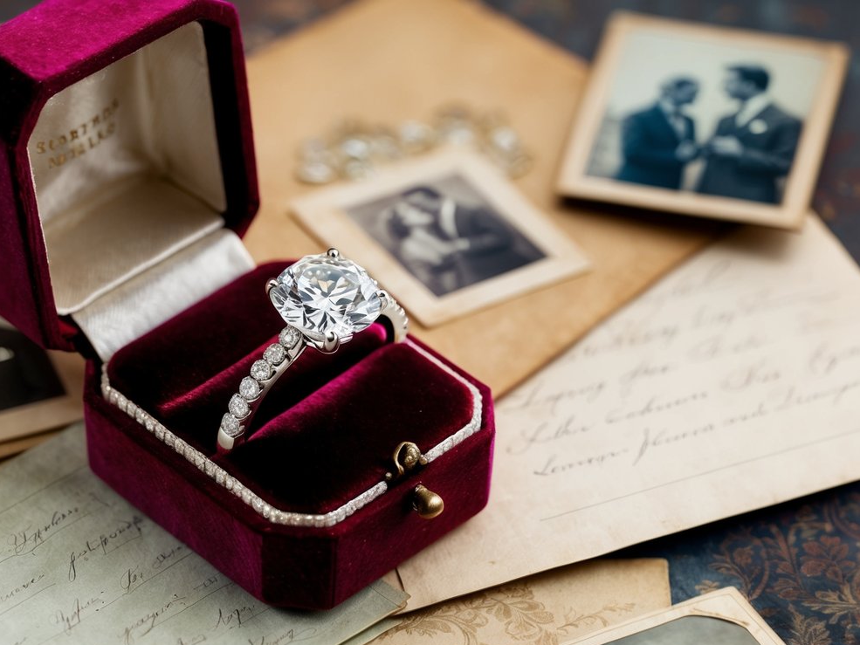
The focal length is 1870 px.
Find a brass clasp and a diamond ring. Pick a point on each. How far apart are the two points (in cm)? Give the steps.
Brass clasp: at (421, 493), depth ≈ 22.0 cm
Diamond ring: at (309, 324), depth ≈ 21.5 cm
Offset in the image plane ≈ 2.4 cm
Depth offset = 22.0 − 21.5 = 0.5 cm
Total distance = √(offset in the image plane² + depth offset²) = √(2.4² + 0.5²) = 2.5 cm
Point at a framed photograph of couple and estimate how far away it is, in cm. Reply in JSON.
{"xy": [443, 234], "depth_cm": 27.4}
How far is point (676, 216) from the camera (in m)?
0.278
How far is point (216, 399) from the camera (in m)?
0.228
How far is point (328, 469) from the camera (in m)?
0.221
